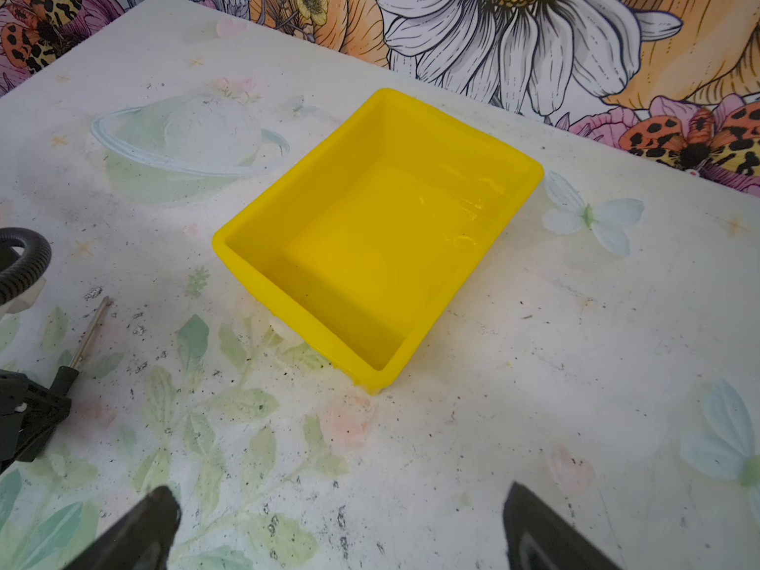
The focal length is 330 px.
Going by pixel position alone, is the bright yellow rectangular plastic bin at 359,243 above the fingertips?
yes
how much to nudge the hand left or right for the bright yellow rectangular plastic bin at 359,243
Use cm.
2.4 cm right
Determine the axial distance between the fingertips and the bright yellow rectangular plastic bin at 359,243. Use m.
0.270 m
